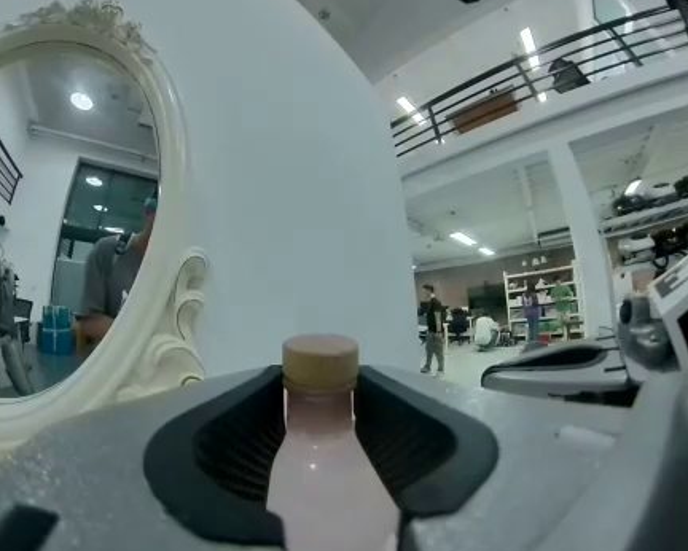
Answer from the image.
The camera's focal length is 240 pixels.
pixel (x=512, y=193) or pixel (x=462, y=234) in front: pixel (x=512, y=193)
pixel (x=515, y=249) or pixel (x=169, y=319) in front: pixel (x=169, y=319)
pixel (x=188, y=212) or pixel (x=314, y=453) in front: pixel (x=314, y=453)
range to pixel (x=426, y=134): 3.04 m
